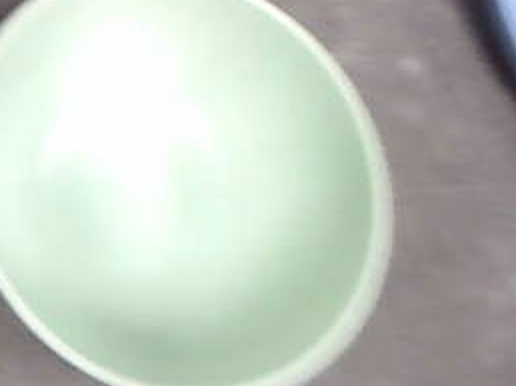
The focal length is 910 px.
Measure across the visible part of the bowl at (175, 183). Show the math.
Actual size ≈ 14.3 cm
Opposite edges: (22, 3), (325, 367)
Apparent size = √((325 - 22)² + (367 - 3)²) = 474 px
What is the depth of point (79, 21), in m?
0.28
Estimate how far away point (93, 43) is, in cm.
29.8
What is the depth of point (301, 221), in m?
0.32
